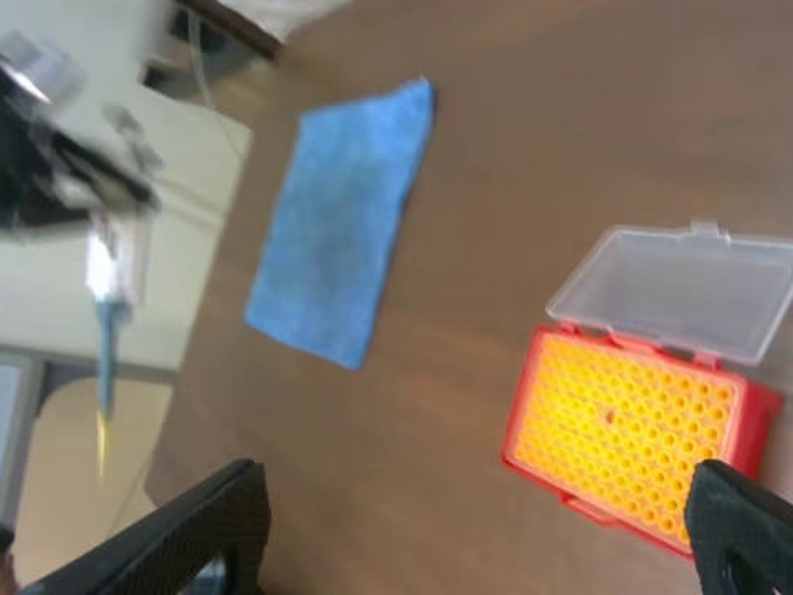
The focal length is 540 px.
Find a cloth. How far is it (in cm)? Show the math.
Location: (364, 138)
Edge pixels: (301, 347), (372, 98)
Size in pixels = √((372 − 301)² + (347 − 98)²) = 259 px
Physical size ≈ 30.6 cm
Depth = focal length × physical size ÷ size in pixels = 540 × 30.6 ÷ 259 = 63.8 cm
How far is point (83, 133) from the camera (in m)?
1.403
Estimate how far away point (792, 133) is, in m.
0.304
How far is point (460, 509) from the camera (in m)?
0.405
